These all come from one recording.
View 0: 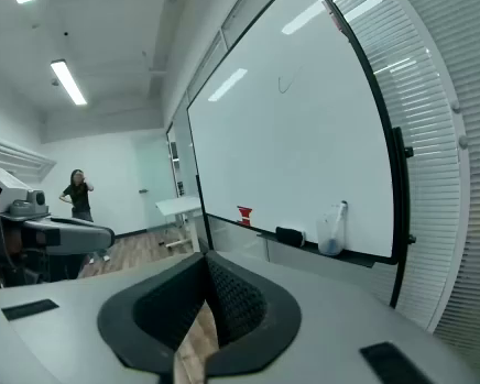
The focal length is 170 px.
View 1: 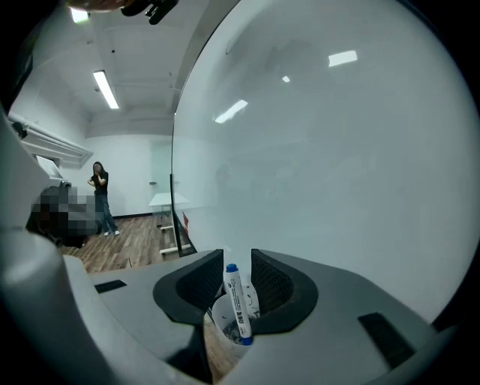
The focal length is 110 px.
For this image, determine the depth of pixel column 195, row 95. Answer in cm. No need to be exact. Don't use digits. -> Thirty centimetres
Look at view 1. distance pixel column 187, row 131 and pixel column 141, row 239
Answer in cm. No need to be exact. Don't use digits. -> Two hundred thirty-four centimetres
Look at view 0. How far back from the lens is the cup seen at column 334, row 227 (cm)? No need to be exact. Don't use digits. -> Forty-nine centimetres
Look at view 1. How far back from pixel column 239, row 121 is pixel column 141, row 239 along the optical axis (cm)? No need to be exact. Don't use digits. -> One hundred fifty-one centimetres
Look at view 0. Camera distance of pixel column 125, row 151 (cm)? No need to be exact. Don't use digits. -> Three hundred seven centimetres
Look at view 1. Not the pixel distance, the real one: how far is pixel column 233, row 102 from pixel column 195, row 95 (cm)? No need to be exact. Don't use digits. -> Twenty-nine centimetres
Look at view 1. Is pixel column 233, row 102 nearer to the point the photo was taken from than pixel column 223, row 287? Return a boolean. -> True
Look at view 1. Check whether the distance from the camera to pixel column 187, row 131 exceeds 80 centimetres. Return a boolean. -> False
